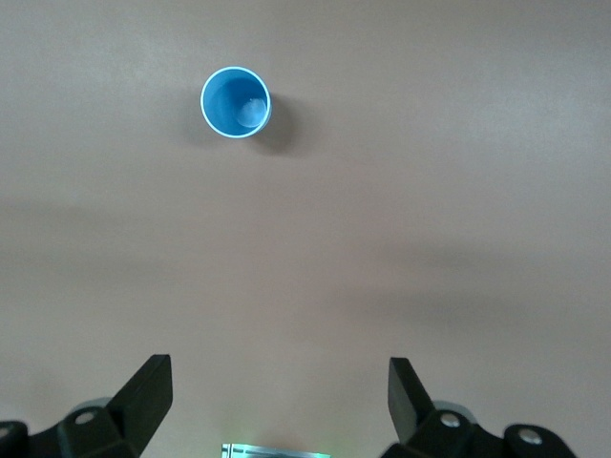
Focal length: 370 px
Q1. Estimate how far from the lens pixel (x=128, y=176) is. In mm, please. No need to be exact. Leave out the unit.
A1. 537

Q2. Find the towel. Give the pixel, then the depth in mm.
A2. Not in view

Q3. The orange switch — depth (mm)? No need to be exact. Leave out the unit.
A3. No orange switch in view

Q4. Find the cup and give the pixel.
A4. (x=236, y=102)

